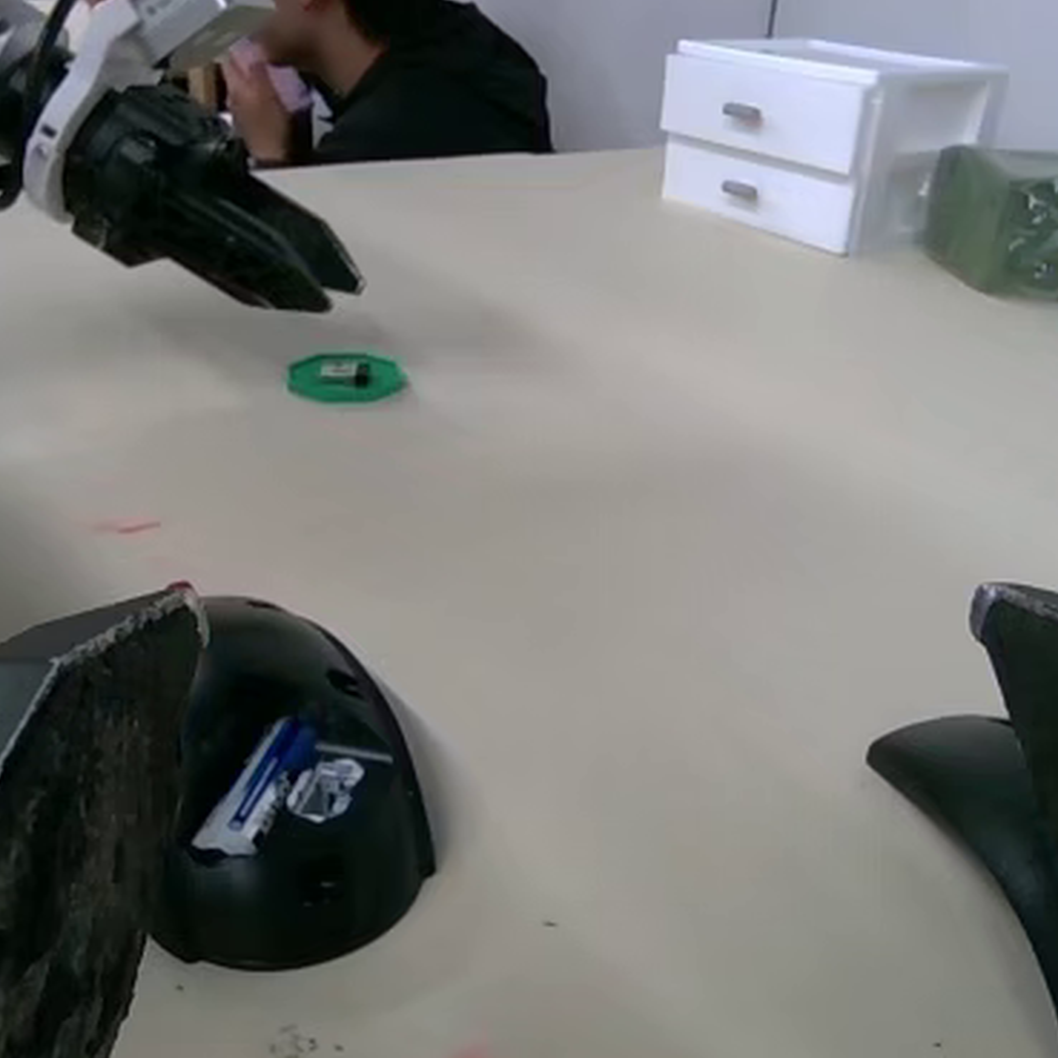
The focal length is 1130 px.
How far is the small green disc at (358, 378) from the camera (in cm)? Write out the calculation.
Real size ≈ 4.5 cm
Edge pixels: (291, 378), (405, 378)
Size in pixels = 405 - 291 = 114 px
Depth = focal length · real size / size in pixels = 1130 · 4.5 / 114 = 44.6 cm
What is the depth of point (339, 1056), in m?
0.183
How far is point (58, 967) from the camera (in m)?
0.070
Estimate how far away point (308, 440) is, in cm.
40.5
